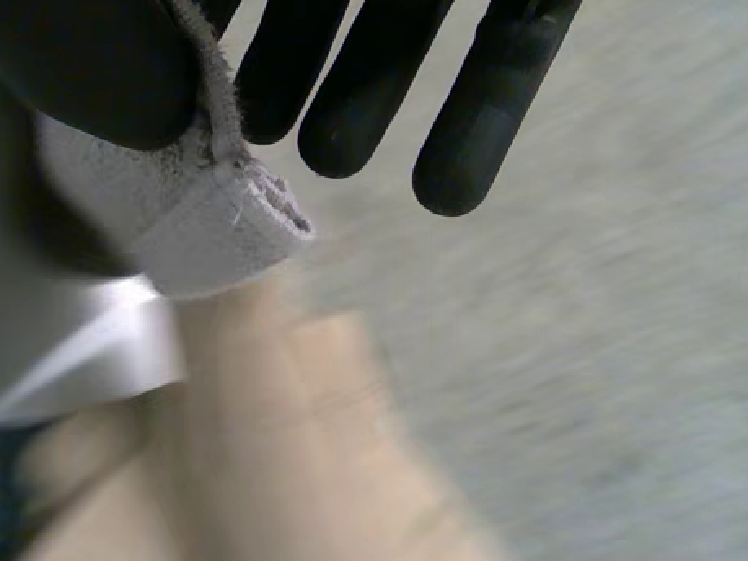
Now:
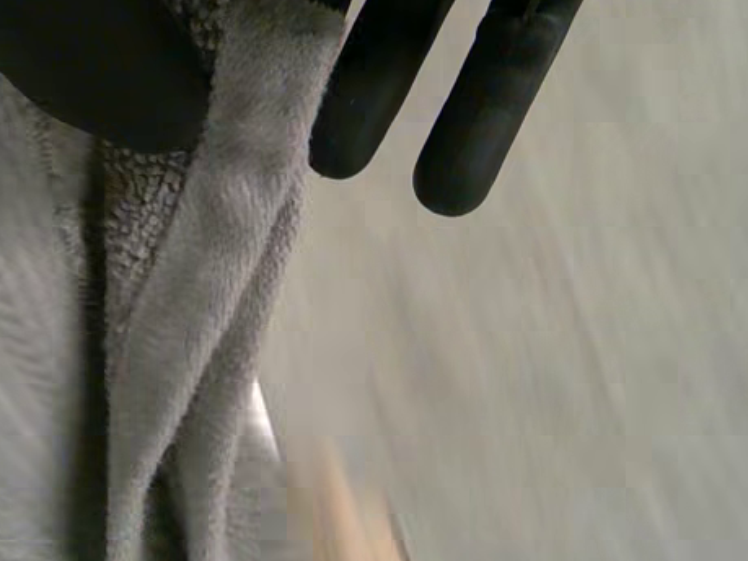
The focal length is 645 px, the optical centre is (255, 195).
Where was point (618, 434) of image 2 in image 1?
[522, 194]
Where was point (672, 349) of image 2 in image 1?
[561, 100]
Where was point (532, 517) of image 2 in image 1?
[454, 293]
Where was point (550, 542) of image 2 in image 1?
[474, 311]
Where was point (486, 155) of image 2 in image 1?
on the gripper
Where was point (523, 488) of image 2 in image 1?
[442, 267]
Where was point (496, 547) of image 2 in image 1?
[425, 329]
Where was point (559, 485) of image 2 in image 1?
[475, 256]
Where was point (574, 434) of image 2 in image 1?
[482, 204]
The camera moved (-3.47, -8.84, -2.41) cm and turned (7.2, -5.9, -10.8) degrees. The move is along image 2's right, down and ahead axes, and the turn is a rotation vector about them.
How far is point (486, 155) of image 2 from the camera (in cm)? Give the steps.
Same point in image 1: it moves with the camera, so can't triangulate
Depth ≈ 12.2 cm
